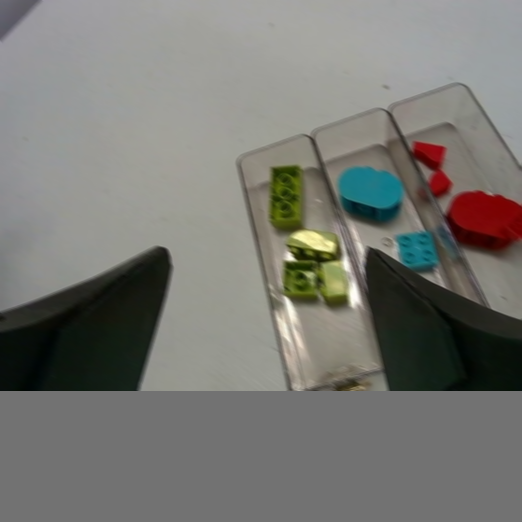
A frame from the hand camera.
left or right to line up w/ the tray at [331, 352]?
right
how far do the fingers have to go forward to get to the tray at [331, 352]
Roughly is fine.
around 33 mm
